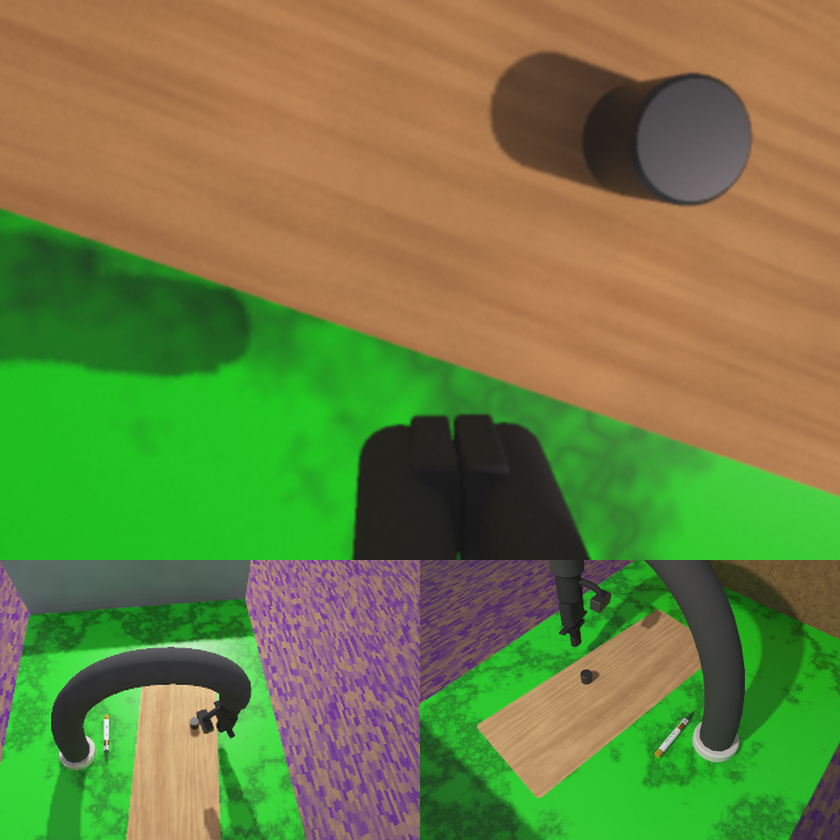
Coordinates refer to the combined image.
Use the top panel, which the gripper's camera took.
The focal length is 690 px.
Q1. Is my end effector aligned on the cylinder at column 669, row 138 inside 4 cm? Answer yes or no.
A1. No

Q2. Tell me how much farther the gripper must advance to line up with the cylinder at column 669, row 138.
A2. 34 mm forward.

